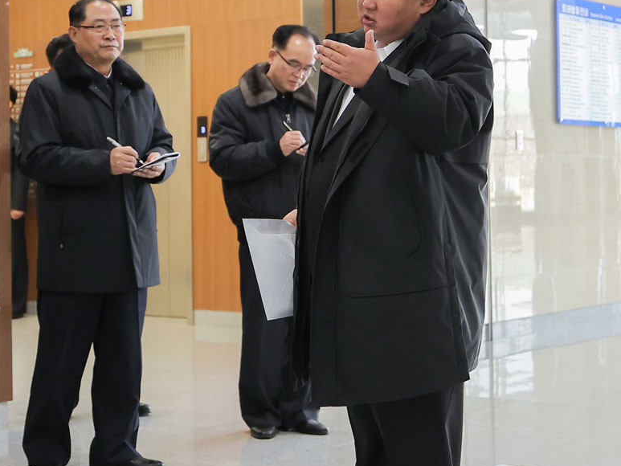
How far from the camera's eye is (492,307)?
26.3 feet

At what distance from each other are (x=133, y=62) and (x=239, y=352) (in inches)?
112

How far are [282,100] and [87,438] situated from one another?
1628mm

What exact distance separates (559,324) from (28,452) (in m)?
5.07

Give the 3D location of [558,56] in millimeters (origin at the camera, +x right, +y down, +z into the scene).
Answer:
(1734, -1237, 8688)

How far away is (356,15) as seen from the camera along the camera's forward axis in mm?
7735

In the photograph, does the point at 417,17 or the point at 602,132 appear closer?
the point at 417,17

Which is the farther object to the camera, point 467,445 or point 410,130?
point 467,445

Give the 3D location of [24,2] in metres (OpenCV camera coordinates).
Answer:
(-2.46, -1.98, 10.43)

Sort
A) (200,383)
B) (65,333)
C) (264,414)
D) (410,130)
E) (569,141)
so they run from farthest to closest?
(569,141)
(200,383)
(264,414)
(65,333)
(410,130)

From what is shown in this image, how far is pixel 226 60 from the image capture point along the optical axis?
30.2 ft

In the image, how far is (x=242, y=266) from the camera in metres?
5.24

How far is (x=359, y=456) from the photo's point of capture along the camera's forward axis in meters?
3.57

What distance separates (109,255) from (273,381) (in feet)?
3.92

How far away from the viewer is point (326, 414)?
229 inches

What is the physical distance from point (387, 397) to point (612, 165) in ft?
21.9

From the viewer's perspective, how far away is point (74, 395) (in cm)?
434

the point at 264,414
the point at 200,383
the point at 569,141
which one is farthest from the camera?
the point at 569,141

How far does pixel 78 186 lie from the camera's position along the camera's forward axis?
4318 millimetres

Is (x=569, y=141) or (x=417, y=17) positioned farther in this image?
(x=569, y=141)

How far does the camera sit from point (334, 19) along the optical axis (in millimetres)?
7827

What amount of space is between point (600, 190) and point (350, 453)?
16.2ft

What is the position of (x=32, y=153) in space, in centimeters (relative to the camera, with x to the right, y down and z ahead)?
(-97, -28, 427)
